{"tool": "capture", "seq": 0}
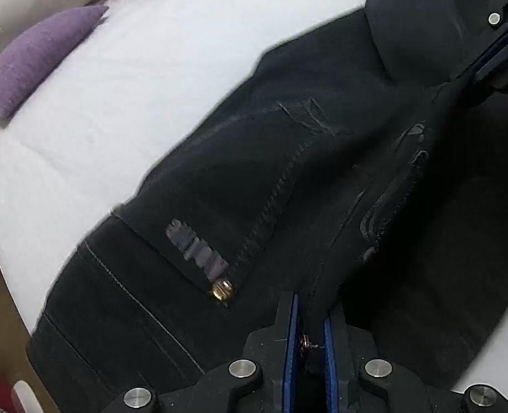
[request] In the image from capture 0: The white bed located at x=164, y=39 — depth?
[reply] Estimated at 23.0 in.
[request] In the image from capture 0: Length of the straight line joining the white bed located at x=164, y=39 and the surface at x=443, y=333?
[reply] Around 25.3 in.
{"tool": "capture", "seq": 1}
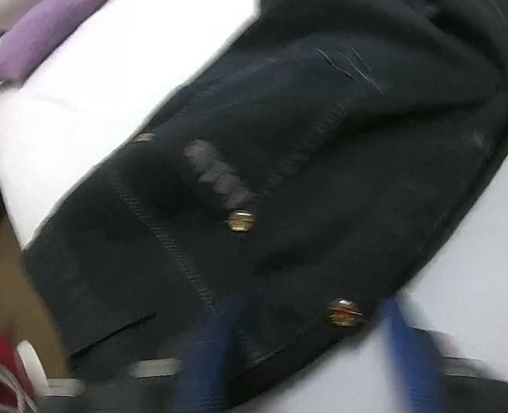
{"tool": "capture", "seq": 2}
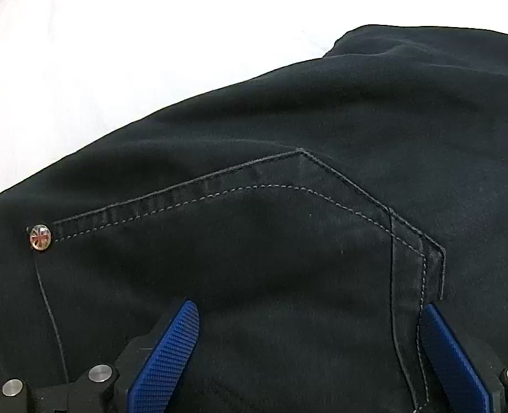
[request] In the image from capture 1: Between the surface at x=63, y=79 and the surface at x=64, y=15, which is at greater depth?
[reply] The surface at x=64, y=15 lies farther out.
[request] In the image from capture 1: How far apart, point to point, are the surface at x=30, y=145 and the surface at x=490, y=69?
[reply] The distance is about 24.9 in.
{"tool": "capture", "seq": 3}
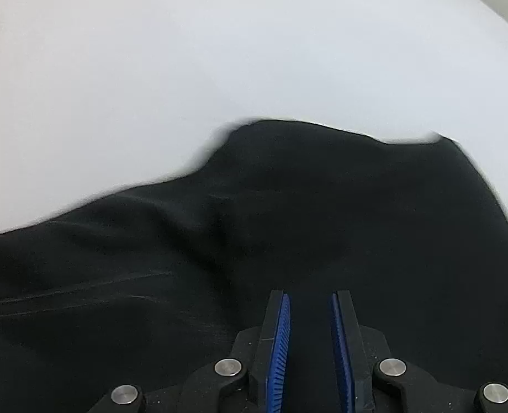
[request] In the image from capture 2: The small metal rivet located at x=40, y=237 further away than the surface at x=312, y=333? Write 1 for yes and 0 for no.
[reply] 1
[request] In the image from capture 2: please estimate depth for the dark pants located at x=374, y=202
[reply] About 4.7 in from the camera.
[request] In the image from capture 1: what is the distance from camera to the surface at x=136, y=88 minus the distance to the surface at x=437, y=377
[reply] Estimated 13.6 in.
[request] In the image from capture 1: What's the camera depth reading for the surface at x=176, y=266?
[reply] It's about 6.6 in away.
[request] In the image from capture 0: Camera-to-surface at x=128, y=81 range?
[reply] About 20.5 in from the camera.
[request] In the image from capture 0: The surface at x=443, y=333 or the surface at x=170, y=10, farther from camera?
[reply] The surface at x=170, y=10, it's more distant.
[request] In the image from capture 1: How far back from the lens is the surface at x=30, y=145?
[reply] Looks like 19.3 in.
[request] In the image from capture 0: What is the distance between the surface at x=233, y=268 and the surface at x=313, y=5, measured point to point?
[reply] Best guess: 18.6 in.
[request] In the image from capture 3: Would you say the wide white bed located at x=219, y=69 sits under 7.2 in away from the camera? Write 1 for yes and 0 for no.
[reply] 0
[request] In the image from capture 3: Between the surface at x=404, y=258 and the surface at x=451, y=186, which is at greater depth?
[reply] The surface at x=451, y=186, by depth.
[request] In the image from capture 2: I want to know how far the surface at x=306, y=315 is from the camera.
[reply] 4.4 in from the camera.
